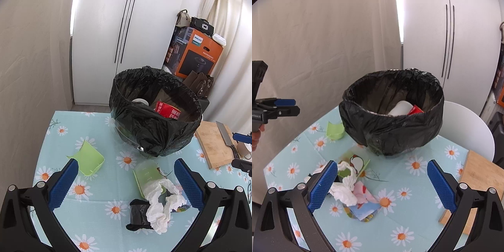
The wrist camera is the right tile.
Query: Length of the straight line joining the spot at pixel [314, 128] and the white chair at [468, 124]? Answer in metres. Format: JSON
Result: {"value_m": 0.638}
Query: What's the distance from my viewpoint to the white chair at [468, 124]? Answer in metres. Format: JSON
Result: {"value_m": 0.367}
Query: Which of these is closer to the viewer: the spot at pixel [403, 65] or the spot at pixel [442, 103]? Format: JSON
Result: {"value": "spot at pixel [442, 103]"}
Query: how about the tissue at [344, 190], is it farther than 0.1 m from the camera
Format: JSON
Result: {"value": true}
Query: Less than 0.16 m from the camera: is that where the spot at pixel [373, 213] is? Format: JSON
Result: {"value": false}
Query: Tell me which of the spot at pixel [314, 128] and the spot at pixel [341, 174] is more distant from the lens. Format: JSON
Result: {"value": "spot at pixel [314, 128]"}
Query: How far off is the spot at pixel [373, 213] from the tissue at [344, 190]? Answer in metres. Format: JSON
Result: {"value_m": 0.093}
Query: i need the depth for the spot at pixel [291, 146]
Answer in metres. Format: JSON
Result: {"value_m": 0.409}
